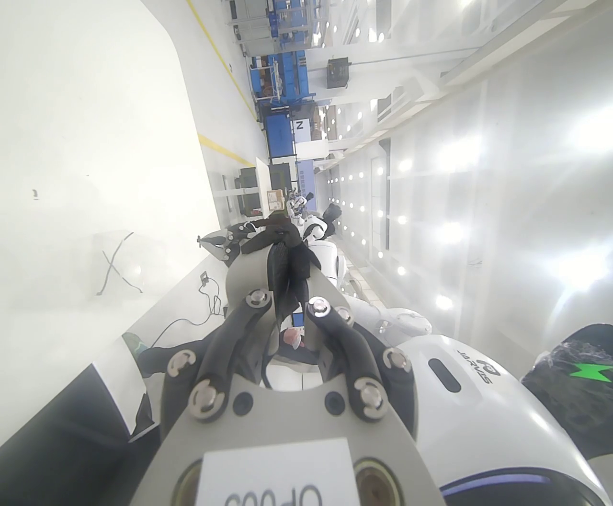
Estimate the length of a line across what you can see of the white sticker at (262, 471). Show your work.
Actual size ≈ 3.4 cm
Endpoints: (201, 471), (353, 471)
Size in the image = 353 − 201 = 152 px
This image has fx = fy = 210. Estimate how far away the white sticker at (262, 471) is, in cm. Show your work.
Distance = focal length × actual size ÷ size in the image = 210 × 3.4 ÷ 152 = 4.7 cm
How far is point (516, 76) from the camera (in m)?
3.164
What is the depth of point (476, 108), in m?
3.704
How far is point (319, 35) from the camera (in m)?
5.017
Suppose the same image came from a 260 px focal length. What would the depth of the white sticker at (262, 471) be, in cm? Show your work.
Distance = focal length × actual size ÷ size in the image = 260 × 3.4 ÷ 152 = 5.8 cm
